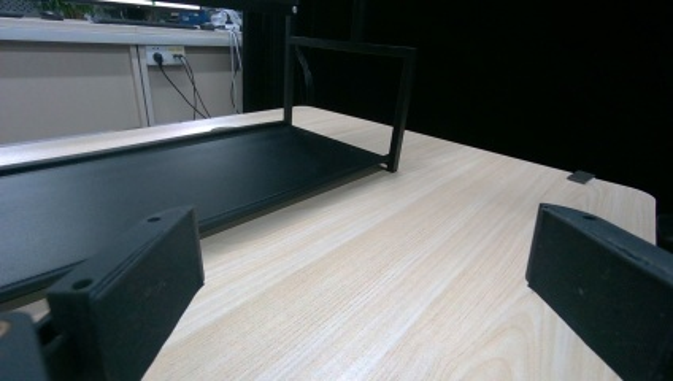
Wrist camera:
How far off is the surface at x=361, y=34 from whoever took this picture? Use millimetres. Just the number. 381
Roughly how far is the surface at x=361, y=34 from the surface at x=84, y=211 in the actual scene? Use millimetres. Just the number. 313
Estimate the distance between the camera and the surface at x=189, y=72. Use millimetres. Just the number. 1684
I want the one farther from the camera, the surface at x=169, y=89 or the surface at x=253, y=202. surface at x=169, y=89
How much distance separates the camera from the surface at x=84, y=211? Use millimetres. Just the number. 255
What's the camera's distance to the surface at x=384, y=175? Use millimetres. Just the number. 379
